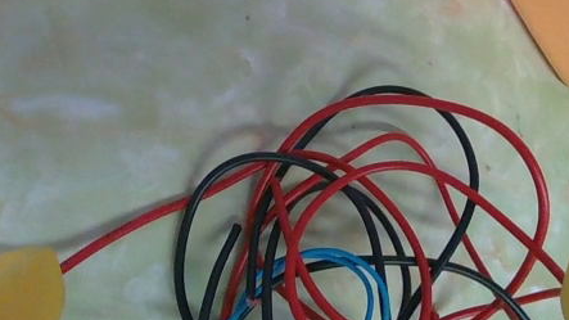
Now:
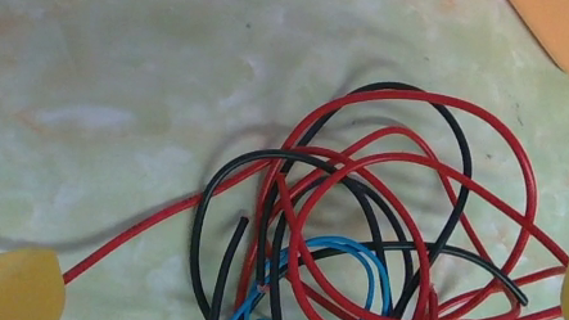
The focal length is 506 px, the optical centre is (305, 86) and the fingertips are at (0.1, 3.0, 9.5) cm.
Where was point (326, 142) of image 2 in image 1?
[324, 146]
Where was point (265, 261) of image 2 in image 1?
[256, 272]
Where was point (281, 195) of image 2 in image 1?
[276, 202]
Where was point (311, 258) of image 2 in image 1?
[306, 271]
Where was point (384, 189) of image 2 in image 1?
[385, 199]
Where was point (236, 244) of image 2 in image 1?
[228, 254]
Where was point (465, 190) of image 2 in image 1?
[471, 205]
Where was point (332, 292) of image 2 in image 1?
[327, 309]
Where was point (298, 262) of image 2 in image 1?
[294, 277]
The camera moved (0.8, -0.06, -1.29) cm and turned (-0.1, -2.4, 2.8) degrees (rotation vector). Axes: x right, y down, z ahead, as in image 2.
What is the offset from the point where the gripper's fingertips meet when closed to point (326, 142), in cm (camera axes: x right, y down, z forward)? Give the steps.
Match in image 1: (324, 146)
Lens distortion: small
Without the rotation = (324, 146) rotated by (0.1, 2.4, -2.8) degrees = (348, 144)
Parallax in x = 348 - 326 = 22 px
Pixels from centre = 348 - 305 = 43 px
Depth = (focal length · move right - pixels from centre · move ahead) / parallax = (506 · 0.8 - 43 · (-1.29)) / 22 = (404.8 - (-55.47)) / 22 = 460.27 / 22 = 20.9 cm
Right of the camera = (x - centre x) · depth / focal length = (326 - 305) · 20.9 / 506 = 0.9 cm
Down from the camera = (y - centre y) · depth / focal length = (142 - 86) · 20.9 / 506 = 2.3 cm
From the fingertips = (right, down, depth) - fingertips = (0.9, 2.3, 20.9) - (0.1, 3.0, 9.5) = (0.8, -0.7, 11.4) cm
Between the fingers? no
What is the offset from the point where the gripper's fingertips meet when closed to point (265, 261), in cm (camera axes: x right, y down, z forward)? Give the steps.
Match in image 1: (256, 272)
Lens distortion: small
Without the rotation = (256, 272) rotated by (0.1, 2.4, -2.8) degrees = (286, 272)
Parallax in x = 286 - 265 = 21 px
Pixels from centre = 286 - 305 = -19 px
Depth = (focal length · move right - pixels from centre · move ahead) / parallax = (506 · 0.8 - (-19) · (-1.29)) / 21 = (404.8 - 24.51) / 21 = 380.29 / 21 = 18.1 cm
Right of the camera = (x - centre x) · depth / focal length = (265 - 305) · 18.1 / 506 = -1.4 cm
Down from the camera = (y - centre y) · depth / focal length = (261 - 86) · 18.1 / 506 = 6.3 cm
From the fingertips = (right, down, depth) - fingertips = (-1.4, 6.3, 18.1) - (0.1, 3.0, 9.5) = (-1.5, 3.3, 8.6) cm
Between the fingers? no
